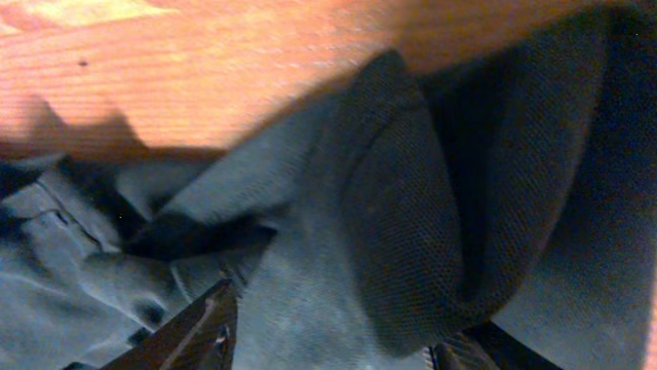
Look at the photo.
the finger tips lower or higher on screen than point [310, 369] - Higher.
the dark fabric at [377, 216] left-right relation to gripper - Right.
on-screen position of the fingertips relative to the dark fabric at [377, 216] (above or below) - Below.
